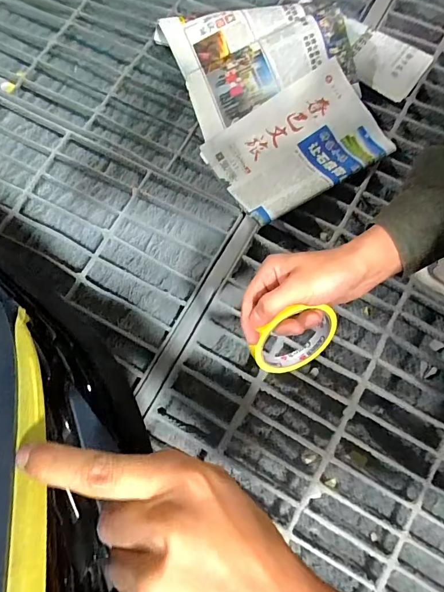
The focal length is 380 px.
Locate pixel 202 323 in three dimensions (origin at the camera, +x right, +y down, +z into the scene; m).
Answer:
(-0.031, 0.042, 0.603)

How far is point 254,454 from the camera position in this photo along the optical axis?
2.046ft

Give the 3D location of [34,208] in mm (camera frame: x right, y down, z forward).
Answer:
(-385, -181, 781)

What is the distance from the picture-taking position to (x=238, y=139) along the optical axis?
652mm

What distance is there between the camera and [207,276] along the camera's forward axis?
0.62 metres

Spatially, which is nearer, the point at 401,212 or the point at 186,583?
the point at 186,583

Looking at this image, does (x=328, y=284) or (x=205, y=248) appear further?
(x=205, y=248)

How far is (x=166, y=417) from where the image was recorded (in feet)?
1.91

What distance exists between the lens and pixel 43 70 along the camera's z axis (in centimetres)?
78.7

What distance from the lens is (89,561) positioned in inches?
8.68

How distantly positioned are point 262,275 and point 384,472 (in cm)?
42.5

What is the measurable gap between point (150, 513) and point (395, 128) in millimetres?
699

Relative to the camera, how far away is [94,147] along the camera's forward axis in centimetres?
72.5

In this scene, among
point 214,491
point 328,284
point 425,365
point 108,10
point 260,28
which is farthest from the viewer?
point 108,10

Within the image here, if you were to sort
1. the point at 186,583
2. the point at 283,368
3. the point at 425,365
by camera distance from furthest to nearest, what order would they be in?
the point at 425,365
the point at 283,368
the point at 186,583

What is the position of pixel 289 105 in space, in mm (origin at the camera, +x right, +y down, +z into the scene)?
(115, -324, 643)

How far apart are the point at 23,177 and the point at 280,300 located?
0.67 meters

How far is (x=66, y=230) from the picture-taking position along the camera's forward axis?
0.76 m

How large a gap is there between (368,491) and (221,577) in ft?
1.65

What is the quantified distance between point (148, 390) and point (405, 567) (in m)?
0.43

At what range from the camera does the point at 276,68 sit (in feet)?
2.10

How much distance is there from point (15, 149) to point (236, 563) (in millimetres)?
883
